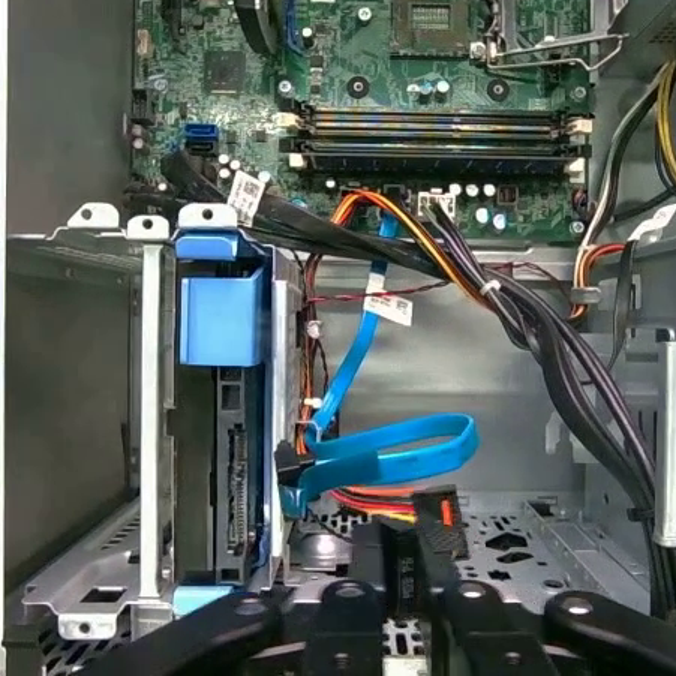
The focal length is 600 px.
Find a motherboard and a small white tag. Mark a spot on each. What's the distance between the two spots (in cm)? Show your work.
Motherboard: pixel (360, 87), depth: about 31.6 cm
Small white tag: pixel (248, 189), depth: about 24.4 cm
Gap in the image plane: about 8.4 cm
Depth gap = 31.6 - 24.4 = 7.2 cm
Total distance = sqrt(gap in the image plane^2 + depth gap^2) = sqrt(8.4^2 + 7.2^2) = 11.1 cm
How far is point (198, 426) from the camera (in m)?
0.182
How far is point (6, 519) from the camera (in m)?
0.182
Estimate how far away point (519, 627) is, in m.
0.102
